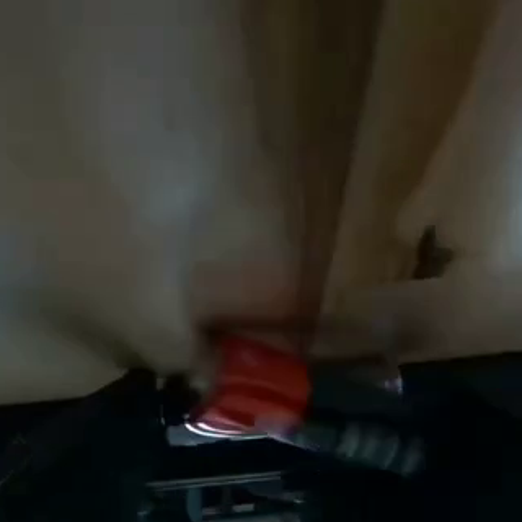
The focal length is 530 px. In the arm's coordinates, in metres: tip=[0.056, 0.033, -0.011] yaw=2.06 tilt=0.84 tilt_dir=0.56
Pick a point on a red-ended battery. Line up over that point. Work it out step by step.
Red-ended battery: at (250, 389)
Spot straight below the gripper: (295, 370)
Gap right in the picture ≈ -0.010 m
Gap up in the picture ≈ 0.021 m, after correcting for the viewing angle (in raw pixels, the point is below the landing spot)
Picture right, in the arm's axes = (cos(yaw), sin(yaw)) = (cos(2.06), sin(2.06)) = (-0.470, 0.883)
Picture up, in the arm's axes = (-sin(yaw), cos(yaw)) = (-0.883, -0.470)
Move = gap right × picture right + gap up × picture up = -0.010 × (-0.470, 0.883) + 0.021 × (-0.883, -0.470) = (-0.014, -0.019) m
New position = tip + move = (0.056, 0.033) + (-0.014, -0.019) = (0.042, 0.014) m
Distance to move = √((-0.014)² + (-0.019)²) = 0.024 m
Lined up to begin with (within 0.02 m)? 0.024 ≥ 0.02, so no
